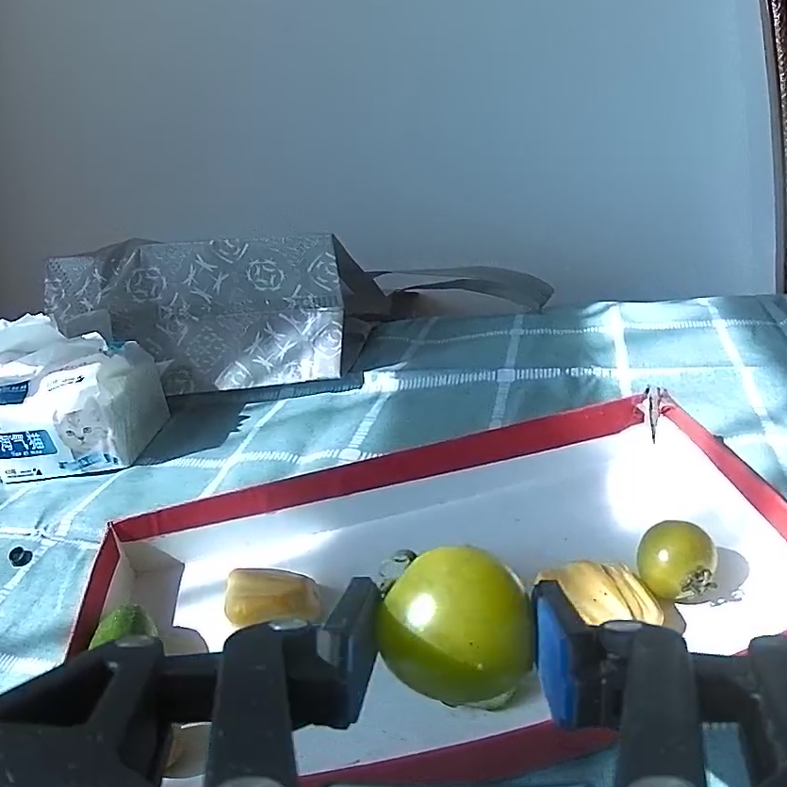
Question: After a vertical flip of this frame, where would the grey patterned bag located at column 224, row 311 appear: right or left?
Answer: left

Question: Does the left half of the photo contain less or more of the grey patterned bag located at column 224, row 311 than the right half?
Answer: more

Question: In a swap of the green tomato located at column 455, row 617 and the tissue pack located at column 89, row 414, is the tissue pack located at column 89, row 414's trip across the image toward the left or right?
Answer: right

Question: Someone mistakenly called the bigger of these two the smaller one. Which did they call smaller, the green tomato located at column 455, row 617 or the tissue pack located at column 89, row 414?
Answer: the tissue pack

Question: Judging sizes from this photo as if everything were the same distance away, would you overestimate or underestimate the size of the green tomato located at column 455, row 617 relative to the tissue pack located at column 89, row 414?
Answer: overestimate

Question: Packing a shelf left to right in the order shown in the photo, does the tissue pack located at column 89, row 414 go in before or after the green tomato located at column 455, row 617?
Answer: before

